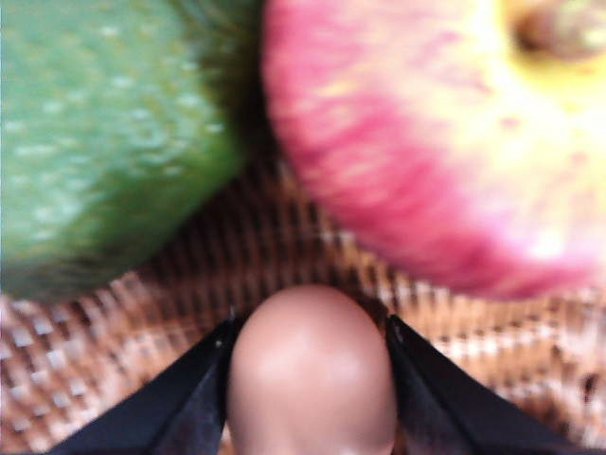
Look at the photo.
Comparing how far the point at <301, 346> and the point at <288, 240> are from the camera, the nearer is the point at <301, 346>.
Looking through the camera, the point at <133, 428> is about 2.9 in away.
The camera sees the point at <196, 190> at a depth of 3.1 in.
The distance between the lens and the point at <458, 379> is 3.5 in.
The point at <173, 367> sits 3.7 in from the camera.
